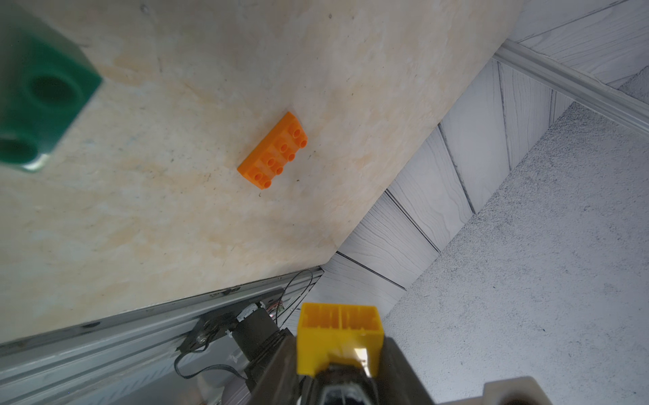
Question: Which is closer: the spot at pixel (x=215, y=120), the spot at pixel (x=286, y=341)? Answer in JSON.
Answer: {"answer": "spot at pixel (x=286, y=341)"}

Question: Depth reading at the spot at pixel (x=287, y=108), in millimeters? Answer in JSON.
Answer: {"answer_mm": 188}

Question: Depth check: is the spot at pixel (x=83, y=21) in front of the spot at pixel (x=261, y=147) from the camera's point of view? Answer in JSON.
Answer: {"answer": true}

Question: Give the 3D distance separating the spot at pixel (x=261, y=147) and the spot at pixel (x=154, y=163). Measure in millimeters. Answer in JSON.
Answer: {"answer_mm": 73}

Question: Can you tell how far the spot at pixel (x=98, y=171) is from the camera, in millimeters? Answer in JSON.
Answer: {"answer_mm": 120}

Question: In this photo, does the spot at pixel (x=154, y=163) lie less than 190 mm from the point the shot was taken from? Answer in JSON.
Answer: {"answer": true}

